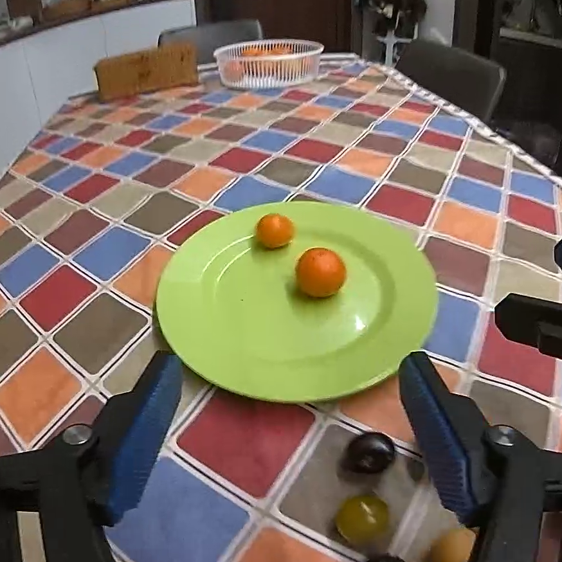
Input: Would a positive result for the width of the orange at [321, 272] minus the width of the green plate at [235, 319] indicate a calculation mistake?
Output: yes
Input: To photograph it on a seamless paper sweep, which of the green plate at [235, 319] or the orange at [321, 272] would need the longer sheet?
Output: the green plate
